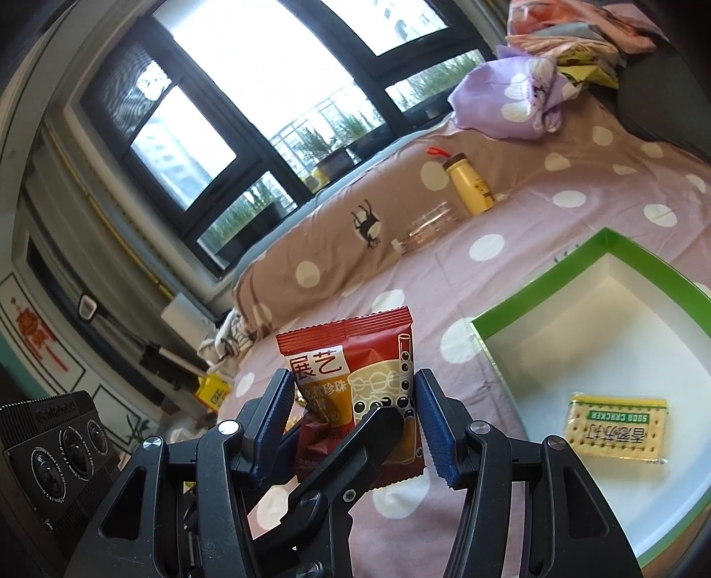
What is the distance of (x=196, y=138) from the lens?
1.038 m

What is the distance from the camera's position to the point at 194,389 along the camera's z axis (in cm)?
125.5

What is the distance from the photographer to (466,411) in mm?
86

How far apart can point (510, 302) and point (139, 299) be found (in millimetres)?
1622

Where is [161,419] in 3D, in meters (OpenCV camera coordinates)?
(-1.704, 1.027, 1.843)

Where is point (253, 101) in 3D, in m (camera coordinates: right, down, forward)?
(-0.475, -0.960, 0.977)

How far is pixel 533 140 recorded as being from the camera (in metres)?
0.436

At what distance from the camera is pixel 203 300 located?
4.327ft

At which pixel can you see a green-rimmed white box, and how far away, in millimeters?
(555, 294), 233 millimeters

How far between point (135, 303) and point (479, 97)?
5.677 ft

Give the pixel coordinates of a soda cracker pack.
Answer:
(617, 427)

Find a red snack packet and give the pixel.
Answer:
(356, 391)

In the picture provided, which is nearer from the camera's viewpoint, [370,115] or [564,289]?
[564,289]

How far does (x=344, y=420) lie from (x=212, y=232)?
1.495m

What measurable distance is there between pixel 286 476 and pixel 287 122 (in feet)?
4.526

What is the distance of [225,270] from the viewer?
1.405 metres

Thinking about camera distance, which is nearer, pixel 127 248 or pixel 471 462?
pixel 471 462

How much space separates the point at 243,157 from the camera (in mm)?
1070

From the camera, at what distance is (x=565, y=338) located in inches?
8.88

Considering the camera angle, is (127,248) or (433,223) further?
(127,248)
